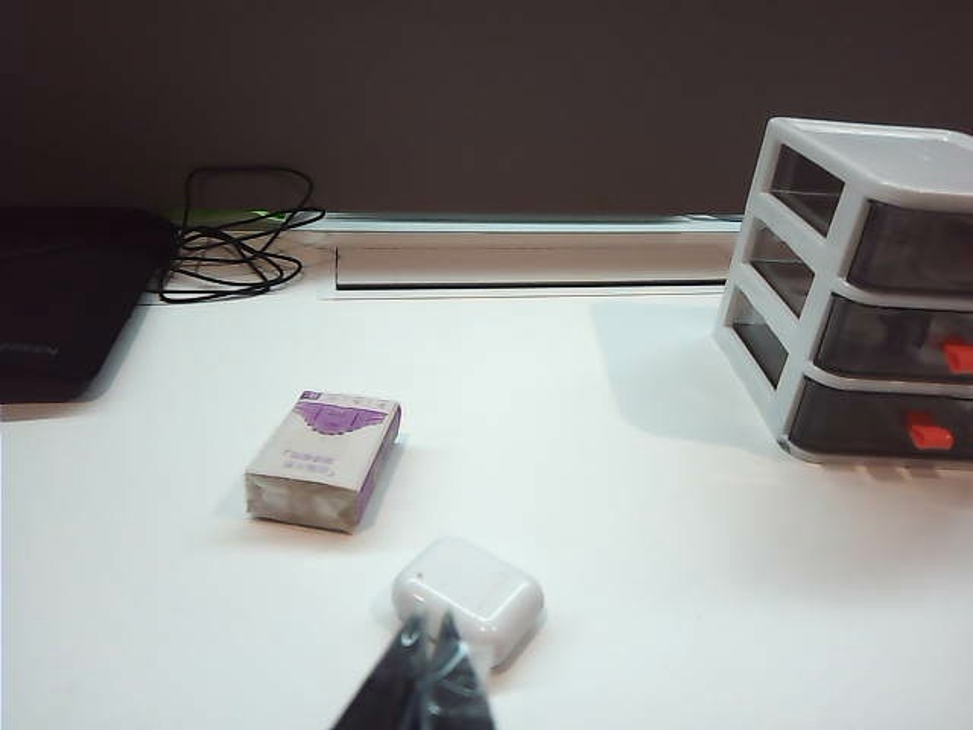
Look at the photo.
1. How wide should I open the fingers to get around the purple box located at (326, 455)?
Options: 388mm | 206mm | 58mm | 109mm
58mm
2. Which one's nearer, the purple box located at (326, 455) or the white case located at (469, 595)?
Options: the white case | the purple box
the white case
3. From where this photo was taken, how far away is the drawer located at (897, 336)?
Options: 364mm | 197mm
364mm
